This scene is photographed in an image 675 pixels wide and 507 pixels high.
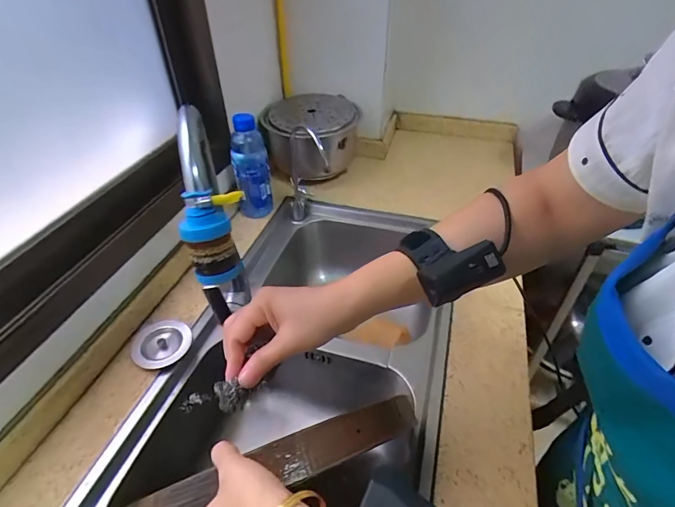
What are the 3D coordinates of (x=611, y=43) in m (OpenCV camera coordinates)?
(0.881, -0.676, 1.278)

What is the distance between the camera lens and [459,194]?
1.048 metres

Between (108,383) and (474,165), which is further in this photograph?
(474,165)

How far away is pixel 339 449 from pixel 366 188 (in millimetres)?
728

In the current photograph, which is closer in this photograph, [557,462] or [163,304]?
[557,462]

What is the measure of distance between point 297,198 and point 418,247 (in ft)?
1.851

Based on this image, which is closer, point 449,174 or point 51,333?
point 51,333

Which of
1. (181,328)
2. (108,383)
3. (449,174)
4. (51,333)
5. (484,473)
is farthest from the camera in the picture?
(449,174)

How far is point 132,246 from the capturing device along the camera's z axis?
0.617 m

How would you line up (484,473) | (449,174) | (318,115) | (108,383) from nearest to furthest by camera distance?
1. (484,473)
2. (108,383)
3. (318,115)
4. (449,174)

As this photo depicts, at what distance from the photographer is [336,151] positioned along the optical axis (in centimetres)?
89.7

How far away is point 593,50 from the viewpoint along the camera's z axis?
4.177 feet

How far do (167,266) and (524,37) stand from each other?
3.861 feet

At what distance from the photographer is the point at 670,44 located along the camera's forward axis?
0.257 metres

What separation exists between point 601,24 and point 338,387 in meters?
1.379

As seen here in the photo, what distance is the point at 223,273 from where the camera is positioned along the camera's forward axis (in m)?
0.360

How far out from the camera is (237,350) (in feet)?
1.162

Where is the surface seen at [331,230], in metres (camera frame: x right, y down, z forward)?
(-0.013, -0.053, 0.904)

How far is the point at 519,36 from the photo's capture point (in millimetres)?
1168

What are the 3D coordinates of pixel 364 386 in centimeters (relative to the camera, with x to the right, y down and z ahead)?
(4.7, 23.1, 69.0)

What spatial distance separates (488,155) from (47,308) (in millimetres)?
1018

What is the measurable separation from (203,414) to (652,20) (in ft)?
5.557

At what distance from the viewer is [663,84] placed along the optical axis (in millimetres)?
254
